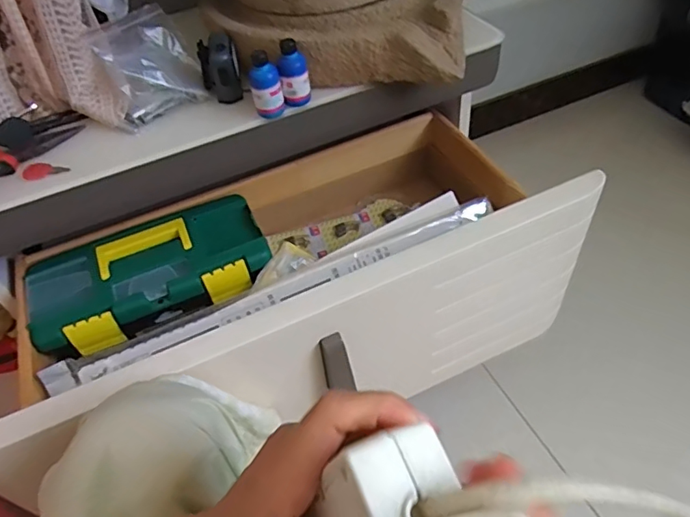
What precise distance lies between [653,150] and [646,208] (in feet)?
0.412

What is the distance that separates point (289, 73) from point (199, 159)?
0.400 ft

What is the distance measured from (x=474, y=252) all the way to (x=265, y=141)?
0.240m

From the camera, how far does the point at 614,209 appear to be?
117.7cm

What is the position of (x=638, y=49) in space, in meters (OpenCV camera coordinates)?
(0.655, -0.466, 1.168)

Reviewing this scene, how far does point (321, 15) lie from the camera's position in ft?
1.684

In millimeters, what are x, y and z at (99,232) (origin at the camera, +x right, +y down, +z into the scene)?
(-279, -30, 593)

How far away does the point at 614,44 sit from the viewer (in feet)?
3.738

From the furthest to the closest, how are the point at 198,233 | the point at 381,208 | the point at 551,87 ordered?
the point at 551,87, the point at 381,208, the point at 198,233

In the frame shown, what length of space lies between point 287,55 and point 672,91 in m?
1.027

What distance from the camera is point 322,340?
0.456 metres

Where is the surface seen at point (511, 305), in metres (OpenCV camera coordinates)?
(0.182, 0.052, 0.573)

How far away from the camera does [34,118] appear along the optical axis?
1.770ft

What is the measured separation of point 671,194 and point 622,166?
0.114 meters

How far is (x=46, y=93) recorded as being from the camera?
0.529m

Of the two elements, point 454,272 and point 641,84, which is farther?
point 641,84

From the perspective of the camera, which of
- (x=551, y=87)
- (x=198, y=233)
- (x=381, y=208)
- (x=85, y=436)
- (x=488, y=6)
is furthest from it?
(x=551, y=87)

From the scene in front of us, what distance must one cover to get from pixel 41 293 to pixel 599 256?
3.696 ft

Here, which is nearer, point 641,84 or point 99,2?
point 99,2

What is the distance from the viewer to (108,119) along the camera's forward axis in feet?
1.718

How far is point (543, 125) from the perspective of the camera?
1.176 meters

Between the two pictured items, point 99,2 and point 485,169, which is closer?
point 99,2

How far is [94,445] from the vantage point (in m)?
0.294
